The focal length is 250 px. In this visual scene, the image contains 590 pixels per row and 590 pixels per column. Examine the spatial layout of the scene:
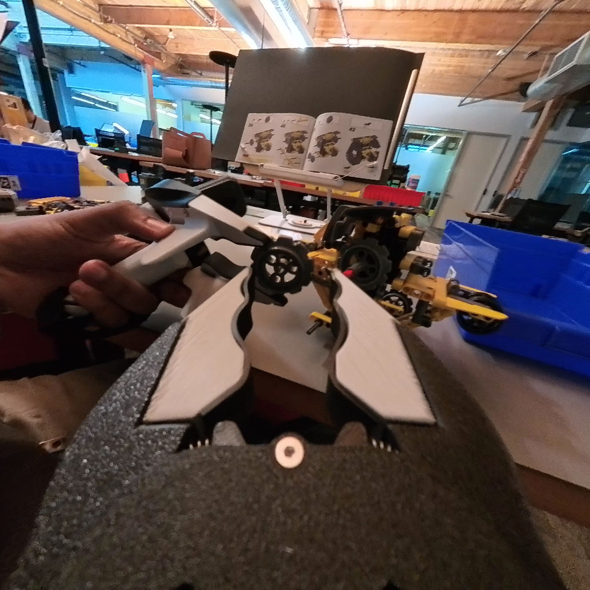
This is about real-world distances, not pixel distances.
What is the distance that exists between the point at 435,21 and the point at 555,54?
6.502 ft

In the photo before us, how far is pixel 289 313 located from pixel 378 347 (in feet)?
0.644

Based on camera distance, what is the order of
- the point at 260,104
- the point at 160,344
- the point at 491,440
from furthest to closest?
the point at 260,104 → the point at 160,344 → the point at 491,440

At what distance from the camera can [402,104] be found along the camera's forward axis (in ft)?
1.758

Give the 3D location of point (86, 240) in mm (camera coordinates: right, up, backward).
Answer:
(-147, 38, -174)

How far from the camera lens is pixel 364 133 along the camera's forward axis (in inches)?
21.59

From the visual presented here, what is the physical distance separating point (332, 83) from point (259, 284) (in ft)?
2.075

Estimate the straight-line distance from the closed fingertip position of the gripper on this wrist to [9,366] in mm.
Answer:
1163

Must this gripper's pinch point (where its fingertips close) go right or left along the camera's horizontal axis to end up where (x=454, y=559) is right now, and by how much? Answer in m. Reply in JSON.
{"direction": "right", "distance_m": 0.025}

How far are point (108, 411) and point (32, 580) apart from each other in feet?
0.095

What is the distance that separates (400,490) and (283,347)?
0.178 meters

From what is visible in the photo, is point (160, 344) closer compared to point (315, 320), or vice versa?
point (160, 344)

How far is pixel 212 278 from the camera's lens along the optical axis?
0.656 feet

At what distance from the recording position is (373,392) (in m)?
0.069

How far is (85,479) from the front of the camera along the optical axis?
2.01 inches

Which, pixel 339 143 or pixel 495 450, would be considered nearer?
pixel 495 450

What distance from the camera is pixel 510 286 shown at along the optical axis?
462mm

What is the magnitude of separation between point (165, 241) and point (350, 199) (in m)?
1.839

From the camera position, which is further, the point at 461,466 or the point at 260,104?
the point at 260,104

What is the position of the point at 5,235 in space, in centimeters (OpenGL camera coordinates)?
(-18.7, 3.9, -16.0)

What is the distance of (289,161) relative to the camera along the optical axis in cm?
59.7

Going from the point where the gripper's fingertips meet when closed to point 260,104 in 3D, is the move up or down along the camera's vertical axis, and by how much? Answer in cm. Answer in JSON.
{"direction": "up", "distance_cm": 46.9}

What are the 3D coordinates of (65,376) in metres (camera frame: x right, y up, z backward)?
(-0.281, -0.101, -0.304)

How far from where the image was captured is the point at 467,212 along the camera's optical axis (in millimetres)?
3715

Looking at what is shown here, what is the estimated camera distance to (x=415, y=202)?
1.744m

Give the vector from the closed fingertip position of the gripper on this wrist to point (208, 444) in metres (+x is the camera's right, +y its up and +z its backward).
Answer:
(-0.023, -0.054, 0.087)

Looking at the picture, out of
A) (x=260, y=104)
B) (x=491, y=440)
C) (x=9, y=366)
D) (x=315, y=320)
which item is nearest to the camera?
(x=491, y=440)
